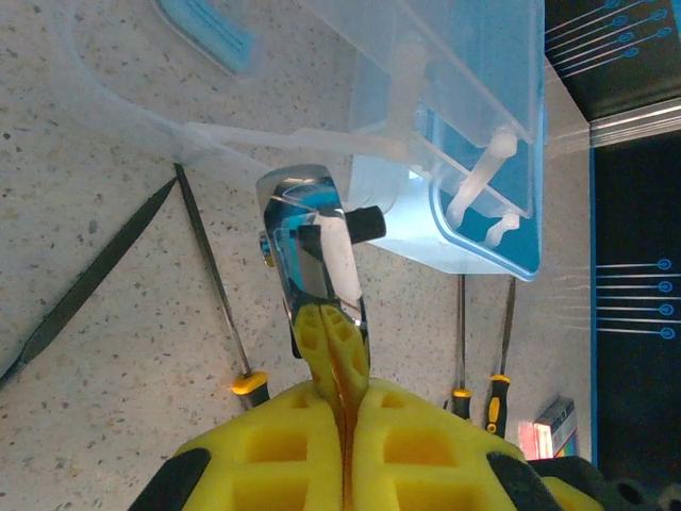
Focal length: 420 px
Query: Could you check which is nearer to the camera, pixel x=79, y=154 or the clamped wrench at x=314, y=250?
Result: The clamped wrench at x=314, y=250
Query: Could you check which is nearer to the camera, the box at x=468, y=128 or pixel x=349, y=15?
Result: Pixel x=349, y=15
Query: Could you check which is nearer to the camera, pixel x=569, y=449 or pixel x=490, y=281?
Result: Pixel x=490, y=281
